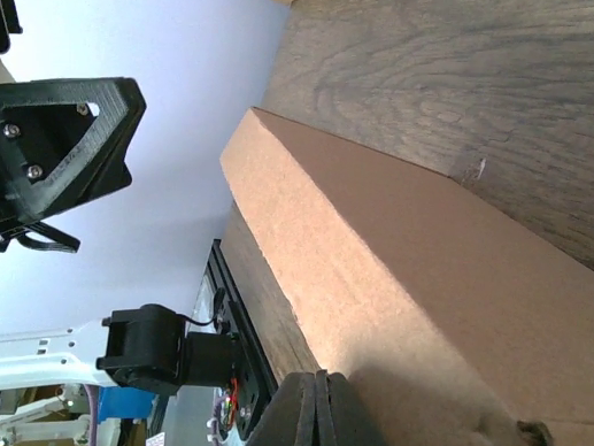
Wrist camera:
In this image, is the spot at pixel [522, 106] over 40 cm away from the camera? no
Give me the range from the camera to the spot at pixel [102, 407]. 104.6 cm, roughly.
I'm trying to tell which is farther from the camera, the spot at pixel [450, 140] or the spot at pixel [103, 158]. The spot at pixel [450, 140], I'd say.
